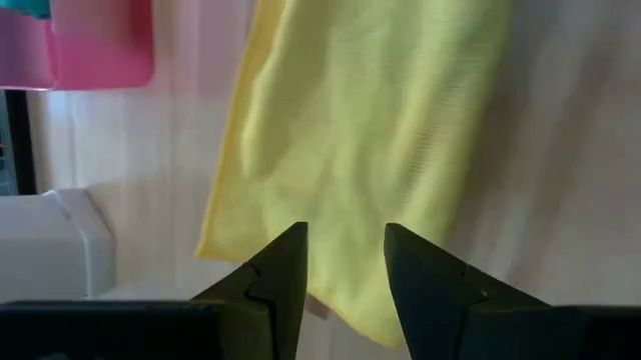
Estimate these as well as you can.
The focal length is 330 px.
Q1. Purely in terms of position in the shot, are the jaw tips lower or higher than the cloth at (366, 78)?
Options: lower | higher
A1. lower

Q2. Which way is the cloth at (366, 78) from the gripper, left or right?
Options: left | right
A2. right

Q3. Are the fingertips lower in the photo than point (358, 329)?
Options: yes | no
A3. no

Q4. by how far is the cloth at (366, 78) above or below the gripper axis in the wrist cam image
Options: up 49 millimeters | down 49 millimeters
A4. up 49 millimeters

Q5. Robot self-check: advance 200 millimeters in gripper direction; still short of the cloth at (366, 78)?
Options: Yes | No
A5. No

